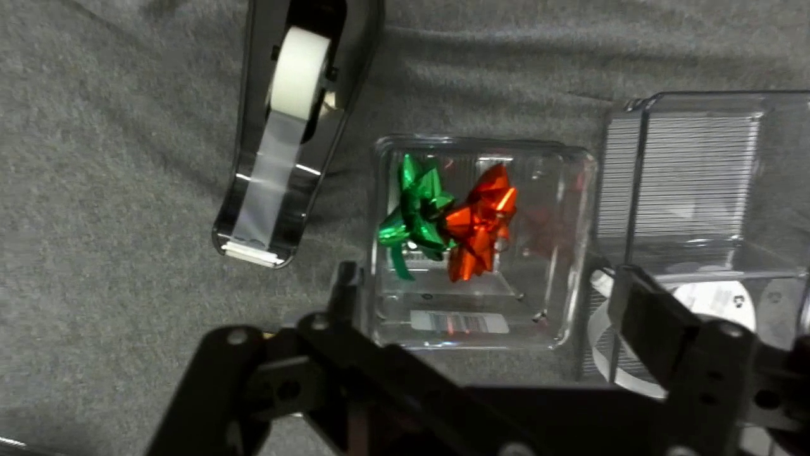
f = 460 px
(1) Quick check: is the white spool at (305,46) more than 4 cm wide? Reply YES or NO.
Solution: NO
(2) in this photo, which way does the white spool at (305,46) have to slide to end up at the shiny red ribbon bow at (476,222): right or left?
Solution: Right
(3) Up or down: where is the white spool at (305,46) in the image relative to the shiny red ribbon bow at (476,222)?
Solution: Up
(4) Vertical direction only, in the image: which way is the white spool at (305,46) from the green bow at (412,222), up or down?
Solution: Up
